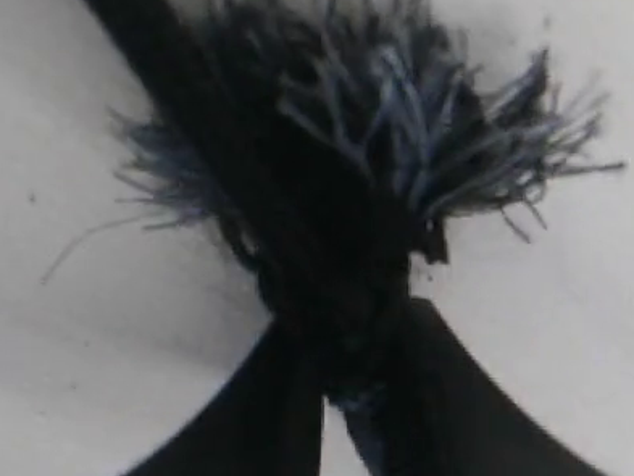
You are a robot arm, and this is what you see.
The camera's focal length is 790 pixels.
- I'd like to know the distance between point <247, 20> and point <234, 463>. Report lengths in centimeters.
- 5.7 centimeters.
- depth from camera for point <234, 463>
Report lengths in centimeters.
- 7.4 centimeters.
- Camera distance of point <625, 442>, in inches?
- 6.5 inches.
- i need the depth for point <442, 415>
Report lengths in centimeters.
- 8.4 centimeters.
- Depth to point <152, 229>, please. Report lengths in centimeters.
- 11.9 centimeters.
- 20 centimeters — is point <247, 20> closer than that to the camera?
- Yes.
